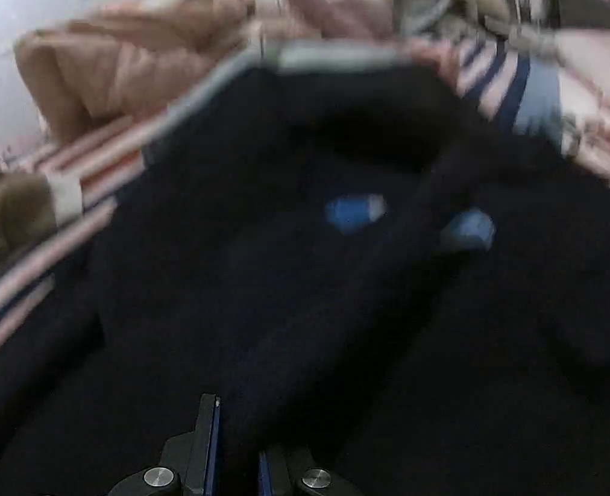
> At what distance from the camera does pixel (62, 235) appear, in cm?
31.7
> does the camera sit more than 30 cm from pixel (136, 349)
No
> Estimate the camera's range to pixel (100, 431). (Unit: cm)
13.7
